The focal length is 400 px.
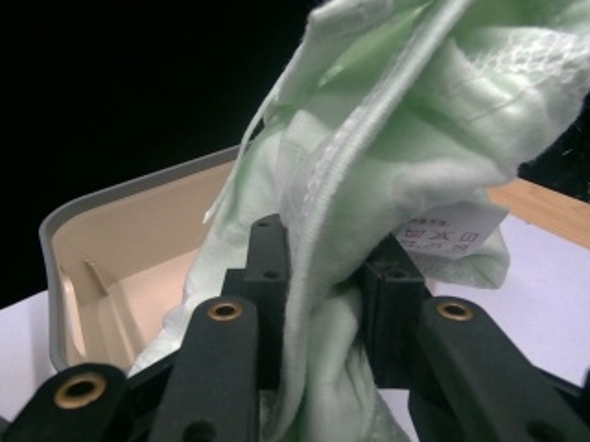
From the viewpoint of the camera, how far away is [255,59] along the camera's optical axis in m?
0.906

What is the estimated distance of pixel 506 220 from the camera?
1.282 feet

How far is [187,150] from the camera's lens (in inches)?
36.74

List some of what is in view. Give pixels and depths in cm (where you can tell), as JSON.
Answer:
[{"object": "white label", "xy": [445, 236]}, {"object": "basin", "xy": [129, 249], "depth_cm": 35.6}, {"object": "cloth", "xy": [408, 139], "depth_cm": 8.1}]

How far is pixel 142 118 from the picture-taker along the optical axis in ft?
2.742

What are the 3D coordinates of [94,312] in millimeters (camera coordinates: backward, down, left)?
(-327, 76, 168)

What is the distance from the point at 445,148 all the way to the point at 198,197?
31.6cm

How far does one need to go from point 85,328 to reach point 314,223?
0.249m

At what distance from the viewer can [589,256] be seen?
0.339m

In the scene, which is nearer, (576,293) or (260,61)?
(576,293)

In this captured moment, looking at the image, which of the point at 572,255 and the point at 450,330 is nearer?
the point at 450,330

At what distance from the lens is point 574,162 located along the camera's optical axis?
146.5 cm

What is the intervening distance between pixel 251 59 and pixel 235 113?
12.6cm

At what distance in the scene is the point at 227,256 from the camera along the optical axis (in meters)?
0.118

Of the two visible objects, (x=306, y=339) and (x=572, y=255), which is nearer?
(x=306, y=339)

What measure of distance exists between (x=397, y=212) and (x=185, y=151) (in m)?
0.913

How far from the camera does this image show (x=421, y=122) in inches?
3.18

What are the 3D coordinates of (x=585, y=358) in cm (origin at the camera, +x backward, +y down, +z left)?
(-26.2, 8.8, -18.6)
